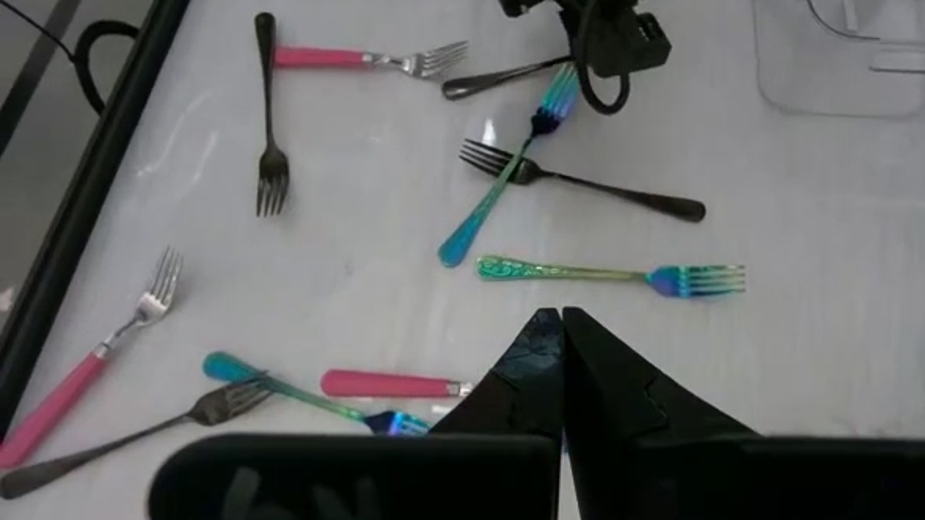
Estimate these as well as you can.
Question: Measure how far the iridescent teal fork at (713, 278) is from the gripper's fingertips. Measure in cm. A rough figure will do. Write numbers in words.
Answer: Thirty-three centimetres

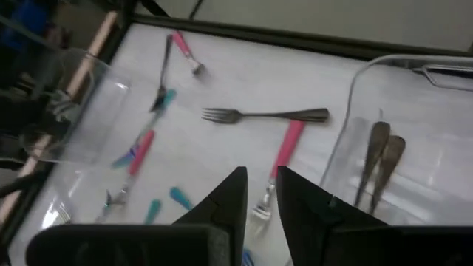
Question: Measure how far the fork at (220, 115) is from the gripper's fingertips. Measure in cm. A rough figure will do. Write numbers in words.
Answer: Thirty centimetres

